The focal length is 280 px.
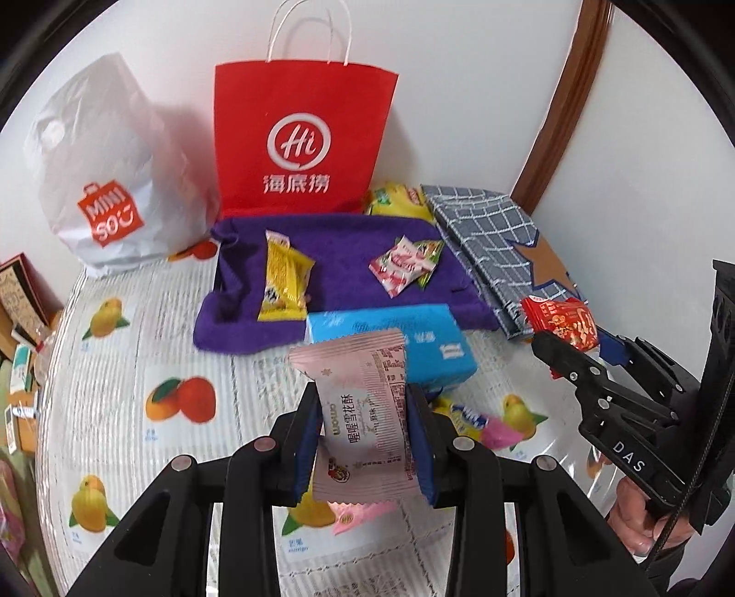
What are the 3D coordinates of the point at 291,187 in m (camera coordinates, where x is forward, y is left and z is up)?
(0.366, 0.102, 0.190)

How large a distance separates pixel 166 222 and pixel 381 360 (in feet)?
1.175

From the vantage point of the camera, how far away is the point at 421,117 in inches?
16.52

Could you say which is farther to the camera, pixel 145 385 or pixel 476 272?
pixel 476 272

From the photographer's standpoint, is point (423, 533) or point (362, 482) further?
point (423, 533)

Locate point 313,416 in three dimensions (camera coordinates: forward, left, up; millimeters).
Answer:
(96, 18, -35)

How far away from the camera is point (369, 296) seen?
14.37 inches

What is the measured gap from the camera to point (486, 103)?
1.332ft

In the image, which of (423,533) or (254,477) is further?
(423,533)

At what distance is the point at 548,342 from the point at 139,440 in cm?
35.1

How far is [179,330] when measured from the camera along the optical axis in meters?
0.281

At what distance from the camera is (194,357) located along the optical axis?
0.875 feet

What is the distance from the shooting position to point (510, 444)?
0.686 ft

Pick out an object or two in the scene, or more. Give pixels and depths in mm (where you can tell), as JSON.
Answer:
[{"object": "yellow snack", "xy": [283, 280], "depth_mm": 281}, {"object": "pink snack packet", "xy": [363, 413], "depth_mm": 105}, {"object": "white plastic bag", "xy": [115, 175]}, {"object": "small pink wrapper", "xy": [356, 515], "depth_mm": 197}, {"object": "blue tissue pack", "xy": [432, 346], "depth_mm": 261}, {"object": "purple towel", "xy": [340, 257], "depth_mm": 403}]

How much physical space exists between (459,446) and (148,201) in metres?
0.395

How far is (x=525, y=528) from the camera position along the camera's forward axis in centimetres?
5.0

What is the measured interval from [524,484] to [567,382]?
384 mm

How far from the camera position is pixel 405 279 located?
14.54 inches
